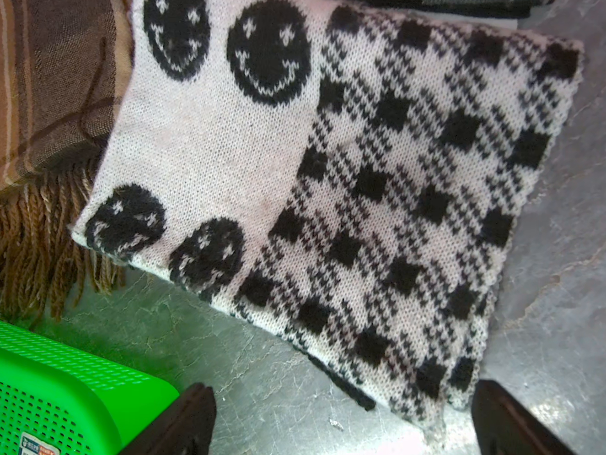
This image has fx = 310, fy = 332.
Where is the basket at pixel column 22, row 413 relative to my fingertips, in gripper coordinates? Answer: Go 315 millimeters to the left, 199 millimeters down and 130 millimeters forward.
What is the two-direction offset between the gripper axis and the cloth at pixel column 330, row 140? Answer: To center the cloth at pixel column 330, row 140 on the tool axis, the gripper moves 7 millimeters to the left and 47 millimeters up.
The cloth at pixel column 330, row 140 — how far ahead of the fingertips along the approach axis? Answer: Roughly 138 millimeters ahead of the tips.
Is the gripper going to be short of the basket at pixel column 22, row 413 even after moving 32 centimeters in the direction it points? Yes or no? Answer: no
